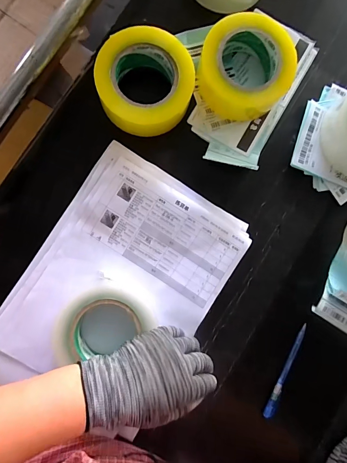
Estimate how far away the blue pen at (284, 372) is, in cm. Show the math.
Edges: (306, 324), (266, 418)
True span across the line of sight ≈ 14.1 cm
Span in the image = √((306 - 266)² + (418 - 324)²) = 102 px
Focal length ≈ 310 px
Distance from the camera = focal length · true span / span in the image = 310 · 14.1 / 102 = 42.9 cm
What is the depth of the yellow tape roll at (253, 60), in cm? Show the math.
Edges: (245, 12), (245, 121)
True span across the line of sight ≈ 14.6 cm
Span in the image = 121 - 12 = 109 px
Distance from the camera = focal length · true span / span in the image = 310 · 14.6 / 109 = 41.5 cm
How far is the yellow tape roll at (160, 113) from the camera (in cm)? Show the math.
Edges: (144, 25), (144, 137)
True span across the line of sight ≈ 14.4 cm
Span in the image = 137 - 25 = 112 px
Distance from the camera = focal length · true span / span in the image = 310 · 14.4 / 112 = 39.9 cm
